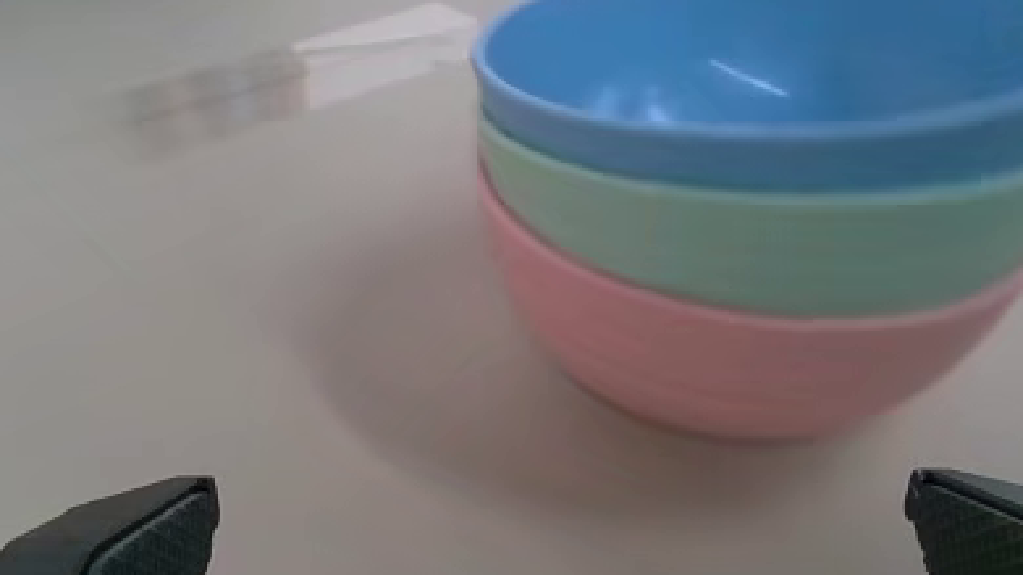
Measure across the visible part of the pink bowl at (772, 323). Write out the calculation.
True size ≈ 9.7 cm
Endpoints: (508, 287), (968, 351)
Apparent size = √((968 − 508)² + (351 − 287)²) = 464 px
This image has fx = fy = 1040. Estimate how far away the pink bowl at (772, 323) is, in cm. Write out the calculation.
Distance from the camera = focal length × true size ÷ apparent size = 1040 × 9.7 ÷ 464 = 21.7 cm
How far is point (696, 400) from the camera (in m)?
0.219
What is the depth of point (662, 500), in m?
0.235
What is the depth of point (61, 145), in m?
0.376
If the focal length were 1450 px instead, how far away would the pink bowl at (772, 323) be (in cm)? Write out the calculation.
Distance from the camera = focal length × true size ÷ apparent size = 1450 × 9.7 ÷ 464 = 30.3 cm
